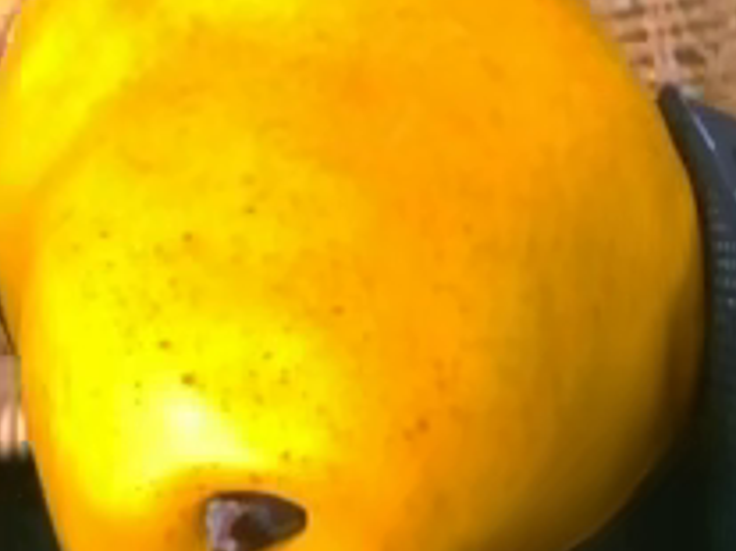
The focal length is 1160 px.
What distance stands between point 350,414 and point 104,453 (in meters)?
0.017

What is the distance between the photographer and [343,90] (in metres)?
0.089

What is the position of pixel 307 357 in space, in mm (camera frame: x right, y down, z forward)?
(-4, 5, 78)

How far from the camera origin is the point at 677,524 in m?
0.260

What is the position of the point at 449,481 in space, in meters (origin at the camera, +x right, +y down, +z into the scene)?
(0.005, 0.014, 0.081)

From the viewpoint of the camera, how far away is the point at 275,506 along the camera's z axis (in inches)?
3.09

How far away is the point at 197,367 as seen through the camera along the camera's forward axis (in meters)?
0.077

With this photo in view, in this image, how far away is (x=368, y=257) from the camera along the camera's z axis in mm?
81

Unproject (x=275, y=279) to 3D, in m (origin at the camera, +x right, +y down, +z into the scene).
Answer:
(-0.006, 0.000, 0.079)

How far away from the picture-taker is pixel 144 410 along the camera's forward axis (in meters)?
0.077

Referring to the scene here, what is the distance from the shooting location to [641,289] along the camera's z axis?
0.103 m

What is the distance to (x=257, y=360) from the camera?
7.7 centimetres

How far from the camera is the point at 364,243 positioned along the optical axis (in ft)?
0.267
